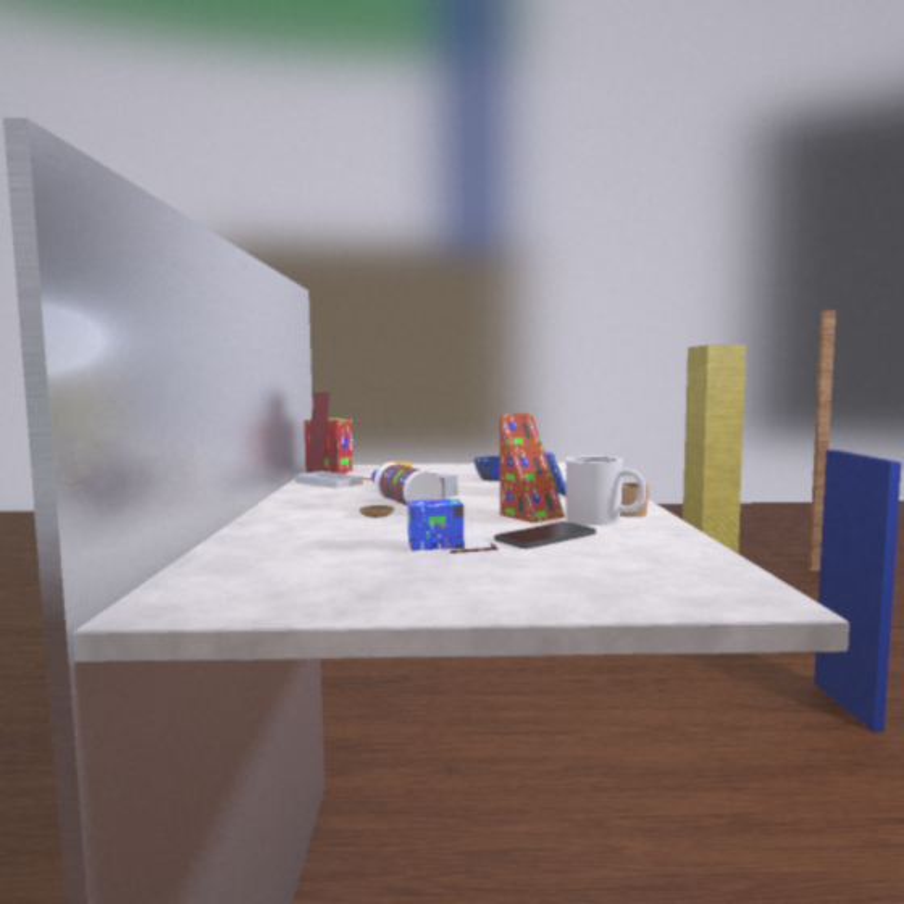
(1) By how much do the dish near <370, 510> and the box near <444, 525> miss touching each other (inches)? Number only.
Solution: 6.7
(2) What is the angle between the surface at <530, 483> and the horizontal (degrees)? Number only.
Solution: 65
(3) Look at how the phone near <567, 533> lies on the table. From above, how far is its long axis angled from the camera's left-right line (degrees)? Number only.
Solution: 37
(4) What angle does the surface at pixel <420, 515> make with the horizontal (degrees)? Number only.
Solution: 90
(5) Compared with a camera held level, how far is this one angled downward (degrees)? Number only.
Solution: 6
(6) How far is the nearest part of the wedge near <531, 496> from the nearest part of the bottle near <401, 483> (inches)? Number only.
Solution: 4.4
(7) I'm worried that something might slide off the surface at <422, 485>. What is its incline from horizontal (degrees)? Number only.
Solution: 89
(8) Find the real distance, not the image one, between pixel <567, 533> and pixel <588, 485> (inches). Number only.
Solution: 4.3
